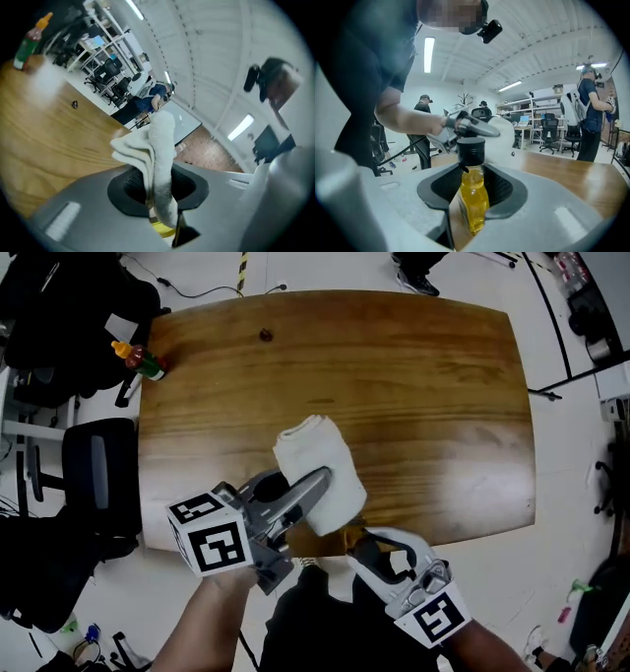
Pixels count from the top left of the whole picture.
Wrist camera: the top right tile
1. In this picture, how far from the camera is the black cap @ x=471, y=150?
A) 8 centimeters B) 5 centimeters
A)
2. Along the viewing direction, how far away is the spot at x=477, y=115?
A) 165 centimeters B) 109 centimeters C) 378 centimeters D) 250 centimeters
B)
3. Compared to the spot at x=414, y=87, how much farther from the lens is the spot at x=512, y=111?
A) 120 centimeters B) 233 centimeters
A)
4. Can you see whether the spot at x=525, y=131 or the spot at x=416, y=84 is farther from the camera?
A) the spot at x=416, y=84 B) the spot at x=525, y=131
B)
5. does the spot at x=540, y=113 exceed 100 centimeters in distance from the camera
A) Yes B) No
A)
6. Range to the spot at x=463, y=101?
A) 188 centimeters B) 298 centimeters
A)
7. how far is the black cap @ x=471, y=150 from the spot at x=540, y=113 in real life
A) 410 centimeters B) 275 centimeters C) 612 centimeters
A)
